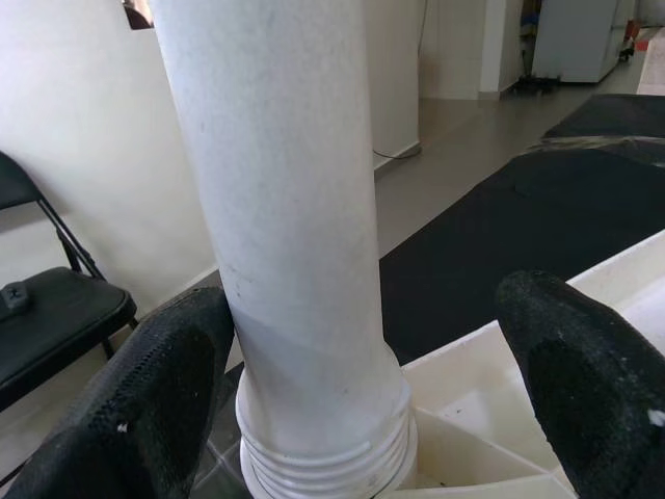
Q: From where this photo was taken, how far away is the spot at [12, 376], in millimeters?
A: approx. 735 millimeters
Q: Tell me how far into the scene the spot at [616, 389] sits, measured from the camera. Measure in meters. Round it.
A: approx. 0.06 meters
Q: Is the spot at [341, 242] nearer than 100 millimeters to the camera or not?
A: yes
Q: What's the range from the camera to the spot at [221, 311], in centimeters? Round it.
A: approx. 9 centimeters
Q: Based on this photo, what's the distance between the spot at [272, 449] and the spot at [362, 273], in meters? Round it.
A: approx. 0.05 meters
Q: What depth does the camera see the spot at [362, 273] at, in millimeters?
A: approx. 85 millimeters
